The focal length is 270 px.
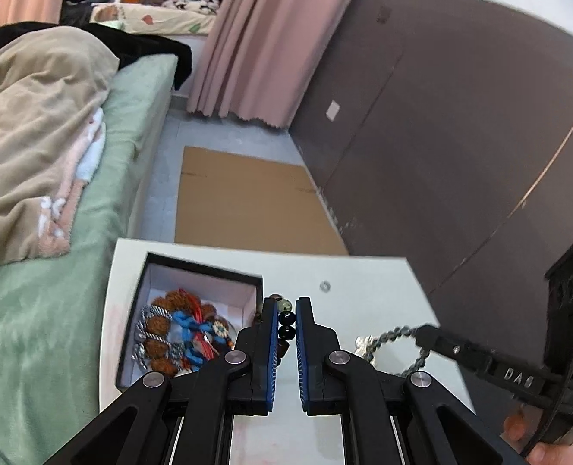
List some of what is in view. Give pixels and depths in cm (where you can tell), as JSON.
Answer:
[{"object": "grey bead bracelet", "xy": [395, 340]}, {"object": "open black box", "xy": [201, 282], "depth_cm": 23.0}]

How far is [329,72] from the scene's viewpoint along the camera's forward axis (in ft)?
4.362

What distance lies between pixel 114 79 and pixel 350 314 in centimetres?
83.7

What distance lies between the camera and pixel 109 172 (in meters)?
0.336

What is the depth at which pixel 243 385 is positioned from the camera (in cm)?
6.9

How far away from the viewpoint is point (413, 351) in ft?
1.002

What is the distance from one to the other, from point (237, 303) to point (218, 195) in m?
0.864

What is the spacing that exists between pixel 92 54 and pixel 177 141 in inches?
34.85

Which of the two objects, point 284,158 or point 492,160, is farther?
point 284,158

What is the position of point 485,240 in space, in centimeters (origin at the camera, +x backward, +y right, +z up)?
(-56.8, 53.5, -1.8)

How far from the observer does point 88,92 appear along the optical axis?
359 millimetres

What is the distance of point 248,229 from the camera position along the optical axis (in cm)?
99.0

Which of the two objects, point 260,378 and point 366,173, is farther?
point 366,173

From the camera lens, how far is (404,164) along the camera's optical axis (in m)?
0.857

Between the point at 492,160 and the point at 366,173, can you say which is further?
the point at 366,173

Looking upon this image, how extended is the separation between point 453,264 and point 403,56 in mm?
831

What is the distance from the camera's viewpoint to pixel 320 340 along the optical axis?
3.52 inches

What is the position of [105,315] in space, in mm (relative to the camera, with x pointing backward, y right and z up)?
(-197, -169, -77)
